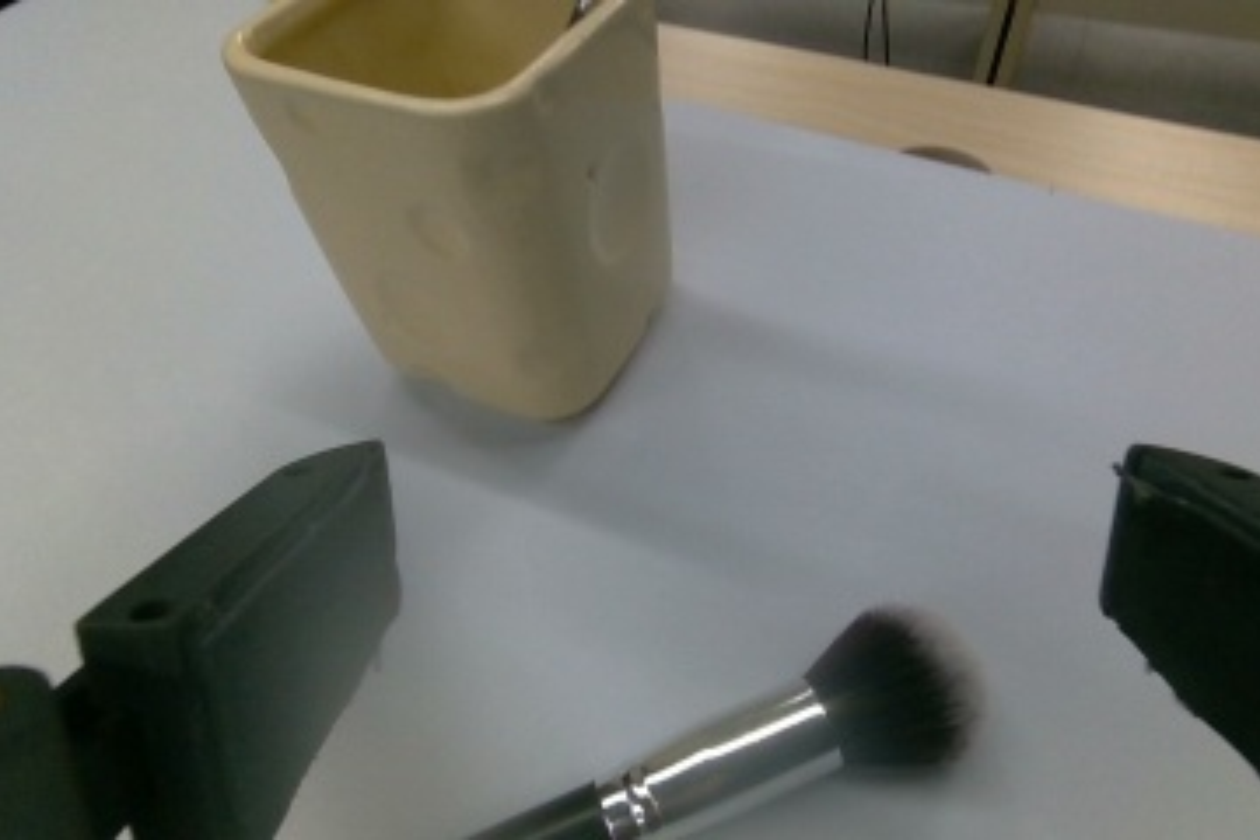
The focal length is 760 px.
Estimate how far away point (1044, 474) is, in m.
0.214
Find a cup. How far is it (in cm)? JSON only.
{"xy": [470, 194], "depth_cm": 16.3}
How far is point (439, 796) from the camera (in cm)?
17.3
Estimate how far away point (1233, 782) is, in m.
0.165
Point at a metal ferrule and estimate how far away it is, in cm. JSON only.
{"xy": [708, 771], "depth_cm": 15.9}
